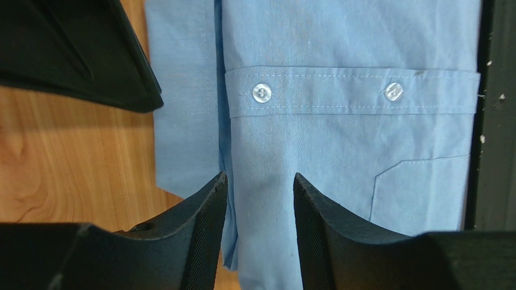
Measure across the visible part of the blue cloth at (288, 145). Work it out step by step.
Actual size: about 24.8 cm
Edges: (155, 145), (470, 145)
Size in the image = 470 - 155 = 315 px
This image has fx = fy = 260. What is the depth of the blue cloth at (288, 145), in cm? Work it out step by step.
Depth = focal length * actual size / size in the image = 260 * 24.8 / 315 = 20.5 cm
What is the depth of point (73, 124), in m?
0.170
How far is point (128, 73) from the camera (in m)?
0.114
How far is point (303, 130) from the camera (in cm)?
17.5
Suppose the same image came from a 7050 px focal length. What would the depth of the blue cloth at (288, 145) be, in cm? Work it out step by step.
Depth = focal length * actual size / size in the image = 7050 * 24.8 / 315 = 555.0 cm
